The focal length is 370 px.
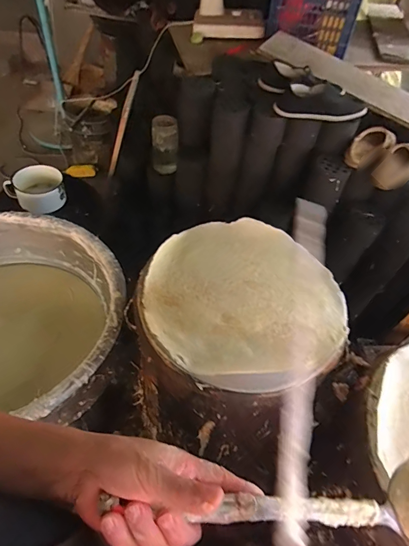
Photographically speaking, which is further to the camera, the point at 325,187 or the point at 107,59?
the point at 107,59

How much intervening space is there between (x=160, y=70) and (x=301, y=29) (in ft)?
2.058

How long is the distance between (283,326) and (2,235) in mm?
772

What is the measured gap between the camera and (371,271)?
3.720 ft

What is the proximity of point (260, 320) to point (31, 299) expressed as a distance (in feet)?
2.181

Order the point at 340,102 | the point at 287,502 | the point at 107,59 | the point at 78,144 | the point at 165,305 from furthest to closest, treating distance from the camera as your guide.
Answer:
the point at 107,59 > the point at 78,144 > the point at 340,102 > the point at 165,305 > the point at 287,502

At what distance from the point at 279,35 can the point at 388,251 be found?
2.612ft

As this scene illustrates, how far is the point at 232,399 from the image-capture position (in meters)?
0.582

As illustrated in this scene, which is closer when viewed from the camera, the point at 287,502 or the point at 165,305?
the point at 287,502

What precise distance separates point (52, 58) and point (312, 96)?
73.31 inches

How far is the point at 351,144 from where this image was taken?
1.041 metres

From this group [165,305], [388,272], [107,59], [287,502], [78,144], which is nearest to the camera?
[287,502]

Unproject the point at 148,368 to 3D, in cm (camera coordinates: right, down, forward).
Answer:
(-10.3, 17.5, 68.2)

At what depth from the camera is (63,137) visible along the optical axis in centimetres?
222.9

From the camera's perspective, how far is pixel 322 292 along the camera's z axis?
69.7 cm

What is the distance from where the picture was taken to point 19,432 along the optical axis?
1.002 ft

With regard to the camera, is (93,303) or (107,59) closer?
(93,303)

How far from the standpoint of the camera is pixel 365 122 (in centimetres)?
124.1

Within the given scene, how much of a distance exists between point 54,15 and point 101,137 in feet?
2.773

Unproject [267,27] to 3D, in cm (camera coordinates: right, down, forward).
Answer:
(23.6, -91.0, 137.6)

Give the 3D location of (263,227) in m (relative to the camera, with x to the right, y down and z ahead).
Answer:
(0.126, -0.096, 0.790)

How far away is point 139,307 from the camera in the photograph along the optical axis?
0.648 metres

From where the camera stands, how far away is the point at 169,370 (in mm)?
594
